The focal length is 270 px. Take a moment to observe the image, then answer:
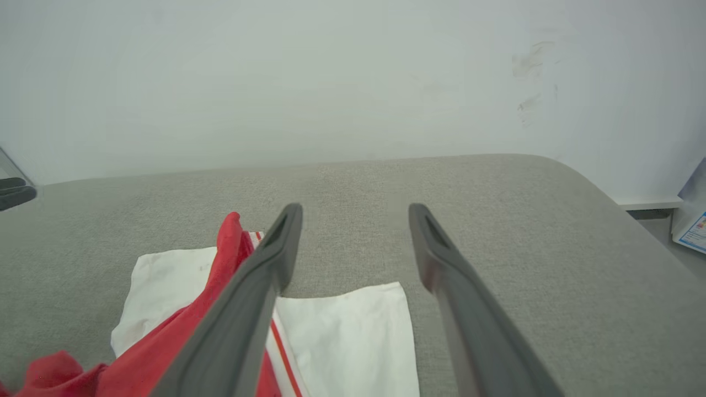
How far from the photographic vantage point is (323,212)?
34.7 cm

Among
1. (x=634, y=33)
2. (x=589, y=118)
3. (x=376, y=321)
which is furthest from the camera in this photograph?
(x=589, y=118)

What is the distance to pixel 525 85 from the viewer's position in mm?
551

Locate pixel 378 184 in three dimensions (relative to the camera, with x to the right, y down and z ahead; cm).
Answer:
(4.0, -1.5, 39.3)

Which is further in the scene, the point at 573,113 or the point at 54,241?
the point at 573,113

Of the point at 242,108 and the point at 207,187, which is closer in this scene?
the point at 207,187

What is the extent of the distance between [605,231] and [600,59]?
43.9 centimetres

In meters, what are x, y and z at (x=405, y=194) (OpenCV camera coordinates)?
(0.075, 0.000, 0.368)

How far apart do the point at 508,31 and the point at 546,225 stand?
0.40 meters

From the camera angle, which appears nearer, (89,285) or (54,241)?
(89,285)

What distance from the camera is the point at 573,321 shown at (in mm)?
217

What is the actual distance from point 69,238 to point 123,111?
409mm

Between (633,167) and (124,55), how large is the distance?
4.029ft

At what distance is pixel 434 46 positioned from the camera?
52.0 centimetres

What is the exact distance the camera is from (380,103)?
23.16 inches

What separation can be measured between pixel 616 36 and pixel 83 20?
1.06m

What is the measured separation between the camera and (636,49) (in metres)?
0.50

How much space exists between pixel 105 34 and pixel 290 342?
71.5 centimetres

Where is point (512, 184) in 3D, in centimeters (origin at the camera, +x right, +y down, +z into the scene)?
(23.0, -1.5, 37.8)

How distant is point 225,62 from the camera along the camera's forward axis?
0.55m

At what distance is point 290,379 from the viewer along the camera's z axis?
18.5cm

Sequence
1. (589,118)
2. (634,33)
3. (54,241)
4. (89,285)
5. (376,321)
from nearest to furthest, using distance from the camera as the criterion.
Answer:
(376,321), (89,285), (54,241), (634,33), (589,118)

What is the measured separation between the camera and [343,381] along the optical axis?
0.634ft
